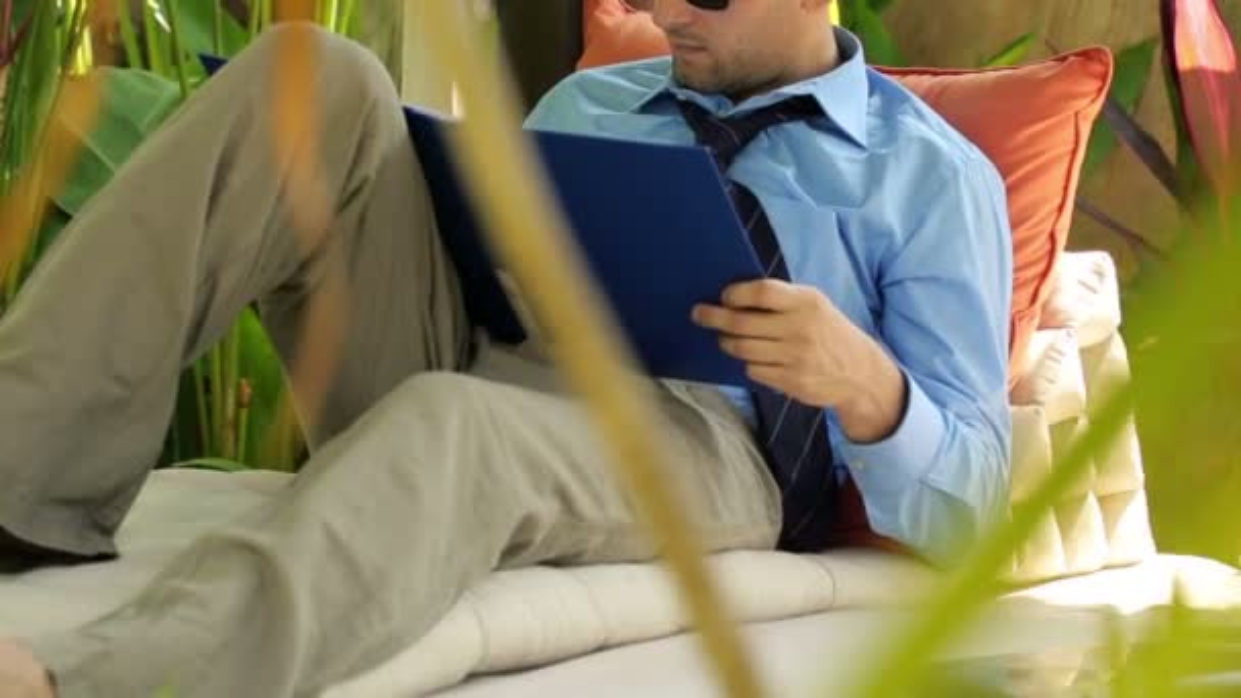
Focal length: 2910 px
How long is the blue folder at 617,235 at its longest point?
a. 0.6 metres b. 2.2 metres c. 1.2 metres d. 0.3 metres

d.

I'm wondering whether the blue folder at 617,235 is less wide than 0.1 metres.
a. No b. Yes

a.

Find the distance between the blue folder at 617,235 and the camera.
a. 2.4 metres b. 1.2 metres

a.

